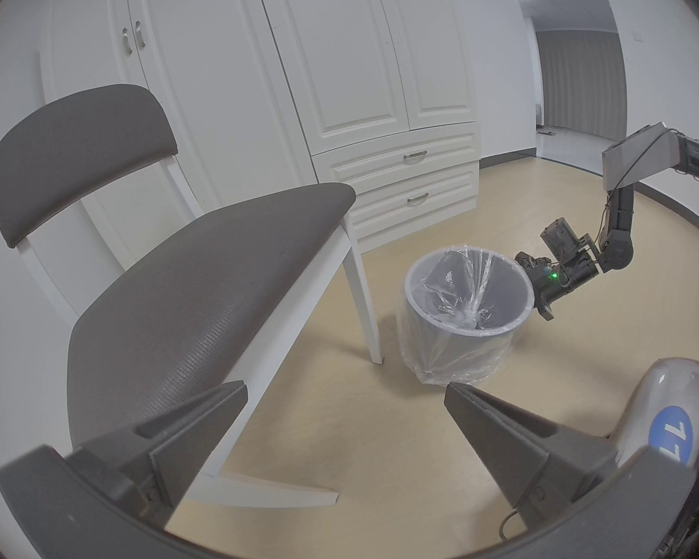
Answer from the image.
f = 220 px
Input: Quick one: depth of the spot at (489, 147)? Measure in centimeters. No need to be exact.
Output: 152
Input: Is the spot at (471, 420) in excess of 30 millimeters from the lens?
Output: yes
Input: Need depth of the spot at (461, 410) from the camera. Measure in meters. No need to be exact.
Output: 0.08
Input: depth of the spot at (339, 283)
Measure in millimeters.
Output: 835
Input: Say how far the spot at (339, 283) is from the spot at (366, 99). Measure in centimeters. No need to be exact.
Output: 67
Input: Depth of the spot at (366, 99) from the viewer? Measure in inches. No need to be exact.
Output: 24
